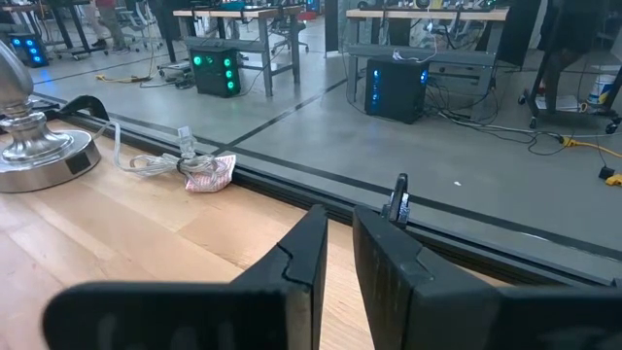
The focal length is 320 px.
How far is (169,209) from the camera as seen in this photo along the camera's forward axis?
0.37m

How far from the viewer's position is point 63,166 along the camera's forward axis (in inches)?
16.67

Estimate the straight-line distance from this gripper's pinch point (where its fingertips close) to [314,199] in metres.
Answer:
0.25

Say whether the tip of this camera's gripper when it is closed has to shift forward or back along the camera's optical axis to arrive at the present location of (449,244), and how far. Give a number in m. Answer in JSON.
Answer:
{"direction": "forward", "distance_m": 0.182}

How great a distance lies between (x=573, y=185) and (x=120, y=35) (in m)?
4.92

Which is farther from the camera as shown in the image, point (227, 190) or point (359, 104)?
point (359, 104)

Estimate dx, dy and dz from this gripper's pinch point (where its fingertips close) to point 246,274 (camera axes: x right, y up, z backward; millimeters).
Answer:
(-23, -1, 46)

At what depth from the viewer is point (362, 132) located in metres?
2.27

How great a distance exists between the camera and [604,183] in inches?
65.97

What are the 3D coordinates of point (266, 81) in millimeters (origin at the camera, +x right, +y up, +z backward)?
(-431, 932, -3089)

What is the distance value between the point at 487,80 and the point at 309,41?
260.3cm

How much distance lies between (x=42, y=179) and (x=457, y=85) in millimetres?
2961

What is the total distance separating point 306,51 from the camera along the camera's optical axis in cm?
437.3

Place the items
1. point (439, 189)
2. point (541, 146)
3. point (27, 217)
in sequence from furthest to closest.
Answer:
1. point (541, 146)
2. point (439, 189)
3. point (27, 217)

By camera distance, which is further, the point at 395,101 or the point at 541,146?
the point at 395,101

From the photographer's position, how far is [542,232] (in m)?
1.36

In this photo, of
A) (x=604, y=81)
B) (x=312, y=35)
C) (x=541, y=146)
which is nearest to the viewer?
(x=541, y=146)

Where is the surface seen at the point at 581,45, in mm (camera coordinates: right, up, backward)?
(1776, 862, -2054)

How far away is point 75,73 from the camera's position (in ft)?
12.34

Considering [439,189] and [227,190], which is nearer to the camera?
[227,190]

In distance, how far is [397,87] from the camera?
240.2cm

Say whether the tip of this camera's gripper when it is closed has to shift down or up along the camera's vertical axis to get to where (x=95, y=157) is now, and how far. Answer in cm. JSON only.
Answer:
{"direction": "up", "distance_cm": 4.7}

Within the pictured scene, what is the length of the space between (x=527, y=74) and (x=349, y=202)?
377.1 cm

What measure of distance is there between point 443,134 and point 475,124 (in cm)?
32.4

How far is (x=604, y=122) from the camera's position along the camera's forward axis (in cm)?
235.4

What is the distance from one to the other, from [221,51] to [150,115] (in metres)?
0.88

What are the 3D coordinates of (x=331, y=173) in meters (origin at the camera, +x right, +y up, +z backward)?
(0.120, 0.018, -1.823)
